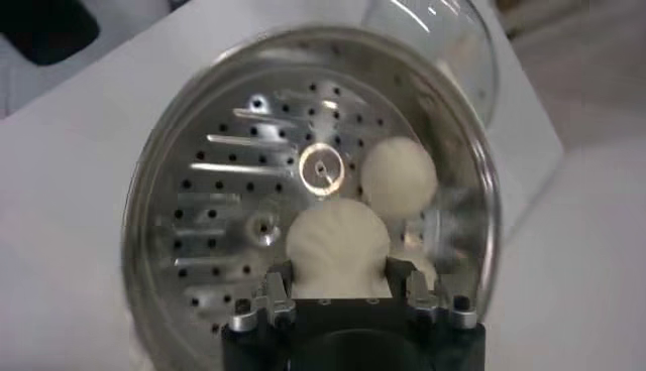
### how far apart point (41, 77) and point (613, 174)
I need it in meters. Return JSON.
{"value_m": 1.154}

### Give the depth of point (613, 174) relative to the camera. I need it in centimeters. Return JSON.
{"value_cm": 58.2}

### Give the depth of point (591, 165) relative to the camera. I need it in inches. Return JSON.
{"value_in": 24.8}

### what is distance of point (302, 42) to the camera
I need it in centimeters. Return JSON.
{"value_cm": 22.8}

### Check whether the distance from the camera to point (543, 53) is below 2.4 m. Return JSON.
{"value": true}

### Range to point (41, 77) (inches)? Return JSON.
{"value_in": 28.2}

